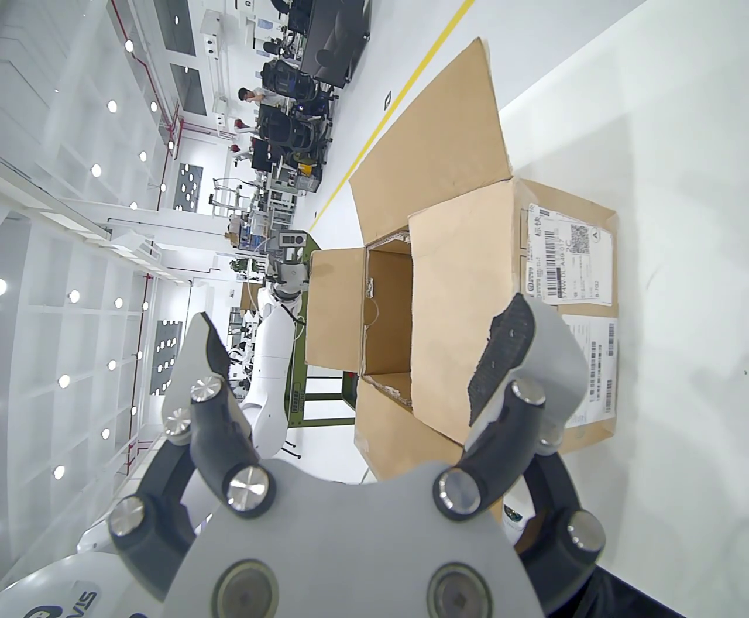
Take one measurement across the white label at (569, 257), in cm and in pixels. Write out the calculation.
Physical size: about 7.6 cm
Endpoints: (568, 303), (570, 217)
Size in the image = sqrt((570 - 568)^2 + (303 - 217)^2) = 86 px
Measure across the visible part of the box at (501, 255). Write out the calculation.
Physical size: about 45.4 cm
Endpoints: (311, 261), (614, 253)
Size in the image = sqrt((614 - 311)^2 + (261 - 253)^2) = 303 px
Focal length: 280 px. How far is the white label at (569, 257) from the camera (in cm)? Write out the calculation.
Distance from the camera = focal length * physical size / size in the image = 280 * 7.6 / 86 = 24.7 cm
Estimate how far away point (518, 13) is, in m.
1.107
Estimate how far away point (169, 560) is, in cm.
5.2
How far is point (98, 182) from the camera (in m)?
4.491
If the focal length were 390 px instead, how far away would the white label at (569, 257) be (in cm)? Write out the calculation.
Distance from the camera = focal length * physical size / size in the image = 390 * 7.6 / 86 = 34.5 cm
